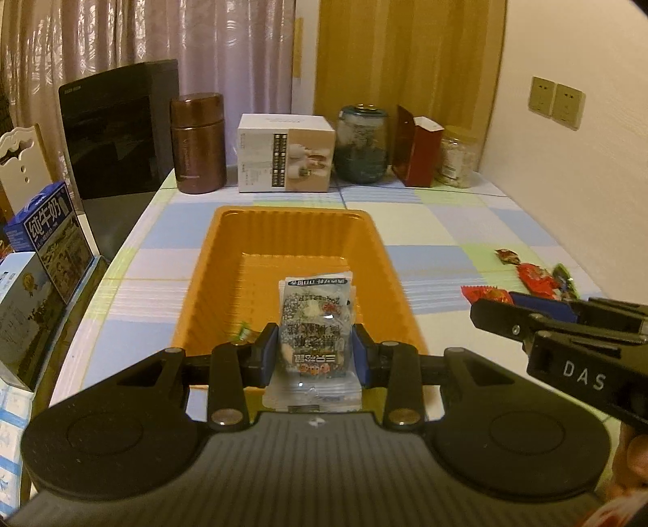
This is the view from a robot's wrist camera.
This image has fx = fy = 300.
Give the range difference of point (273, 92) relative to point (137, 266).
93.1 cm.
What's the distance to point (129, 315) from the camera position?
31.0 cm.
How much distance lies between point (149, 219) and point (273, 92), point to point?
111.5 cm.
